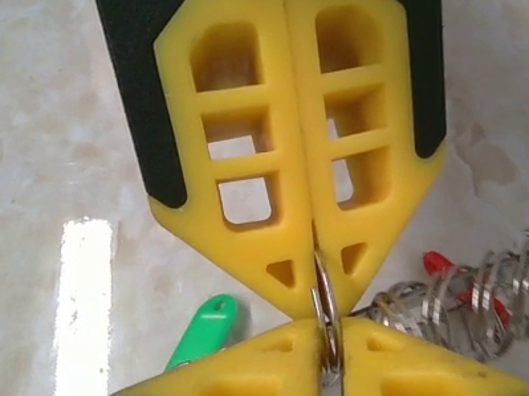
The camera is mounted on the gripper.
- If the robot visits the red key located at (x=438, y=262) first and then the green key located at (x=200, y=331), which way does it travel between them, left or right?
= left
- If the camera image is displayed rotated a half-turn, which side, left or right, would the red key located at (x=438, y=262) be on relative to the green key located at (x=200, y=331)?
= left
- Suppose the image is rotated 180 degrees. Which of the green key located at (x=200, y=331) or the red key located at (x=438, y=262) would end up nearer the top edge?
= the green key
